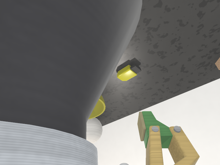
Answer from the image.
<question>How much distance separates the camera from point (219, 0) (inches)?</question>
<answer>It's roughly 7.3 in from the lens.</answer>
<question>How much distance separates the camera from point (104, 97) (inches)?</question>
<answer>It's roughly 13.4 in from the lens.</answer>
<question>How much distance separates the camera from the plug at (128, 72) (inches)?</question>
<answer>It's roughly 10.3 in from the lens.</answer>
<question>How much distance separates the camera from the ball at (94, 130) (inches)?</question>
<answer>It's roughly 14.4 in from the lens.</answer>
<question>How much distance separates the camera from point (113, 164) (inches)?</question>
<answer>It's roughly 31.9 in from the lens.</answer>
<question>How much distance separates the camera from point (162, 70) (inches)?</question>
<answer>It's roughly 11.1 in from the lens.</answer>
